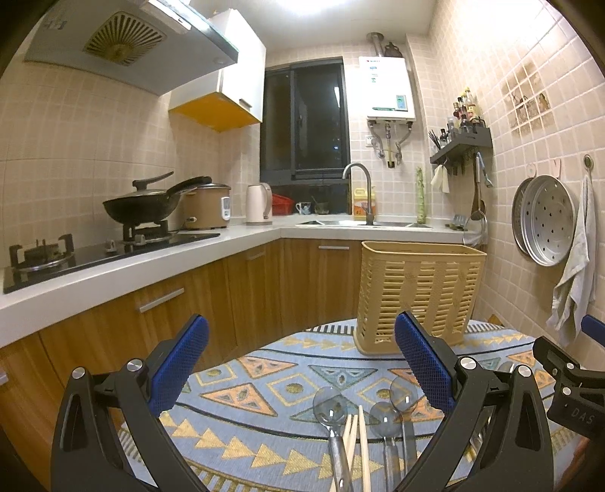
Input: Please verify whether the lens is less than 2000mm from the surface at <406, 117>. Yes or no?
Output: yes
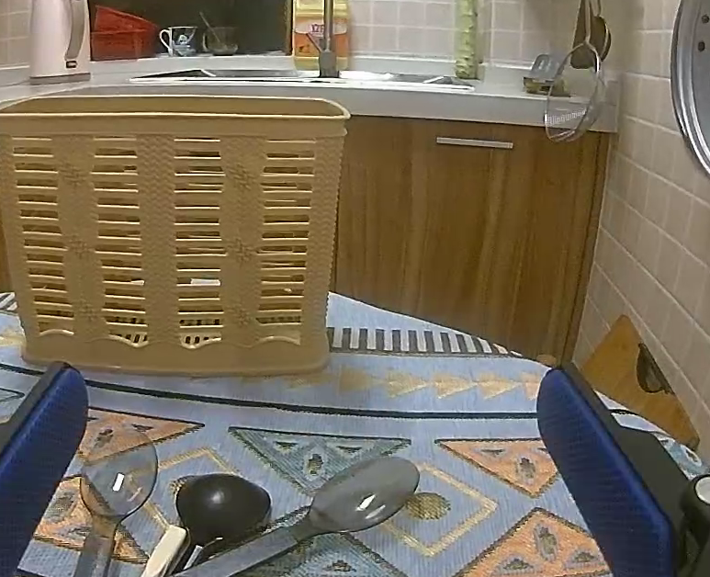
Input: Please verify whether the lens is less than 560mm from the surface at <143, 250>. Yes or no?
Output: yes
